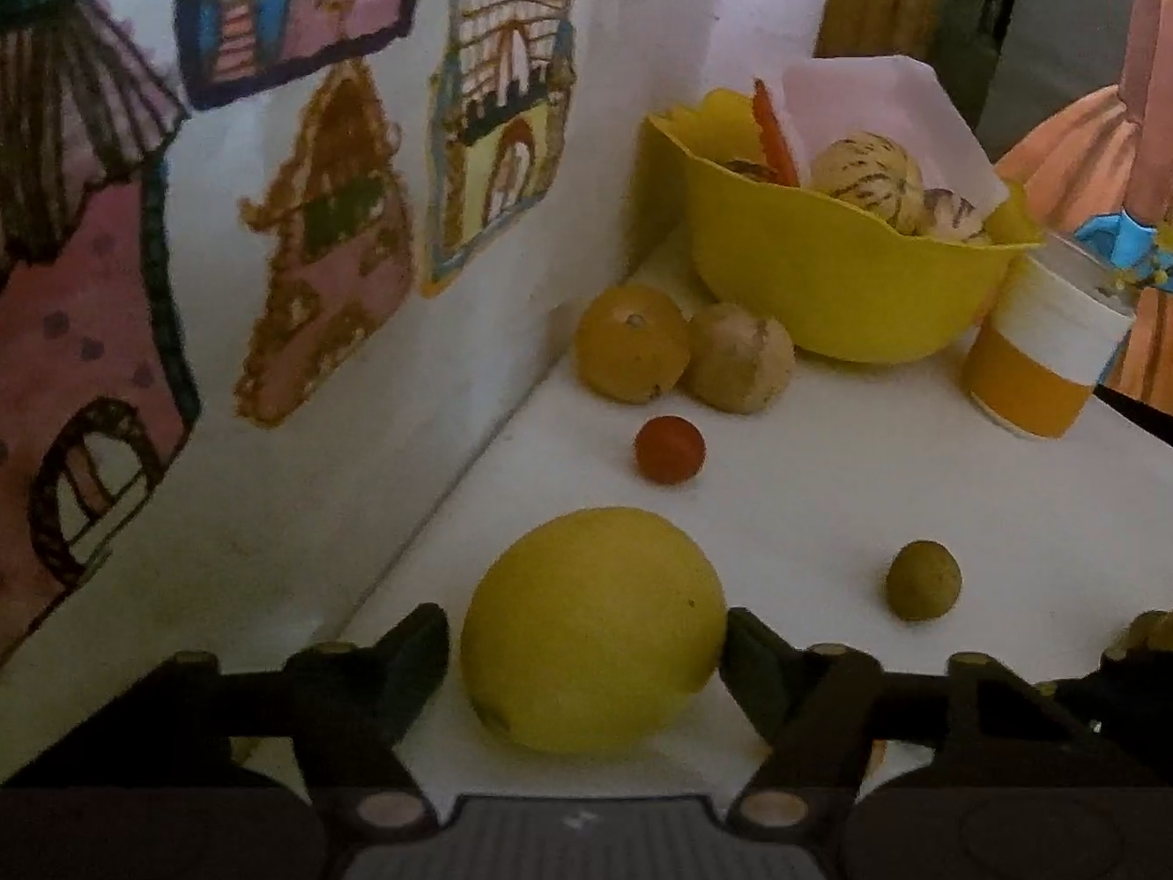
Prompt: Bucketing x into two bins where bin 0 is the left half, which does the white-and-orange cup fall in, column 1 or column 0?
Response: column 1

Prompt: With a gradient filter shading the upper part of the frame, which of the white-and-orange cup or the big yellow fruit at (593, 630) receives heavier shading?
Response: the white-and-orange cup

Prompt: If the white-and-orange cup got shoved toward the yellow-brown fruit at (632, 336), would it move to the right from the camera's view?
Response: no

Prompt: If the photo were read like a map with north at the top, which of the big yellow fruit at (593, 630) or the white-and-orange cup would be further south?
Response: the big yellow fruit

